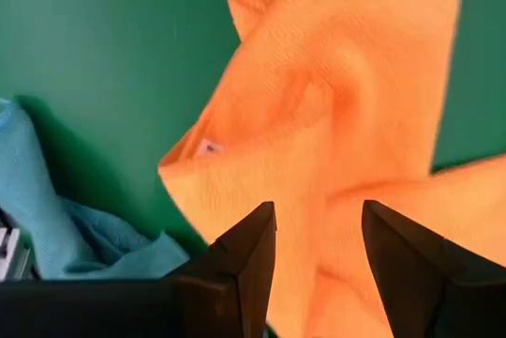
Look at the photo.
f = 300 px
To center the gripper on the blue towel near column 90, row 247, go left or right? -> To bring the tool in line with the blue towel, nudge it left.
Ignoring left-right and up-down, how far ahead of the fingers along the approach axis is the blue towel (mm)? -> In the pointing direction, the distance still to close between the jaws and the blue towel is 69 mm.
For the hand to aim right at the blue towel, up or down according to its camera? -> Pointing the TCP at the blue towel means moving it in the image down.
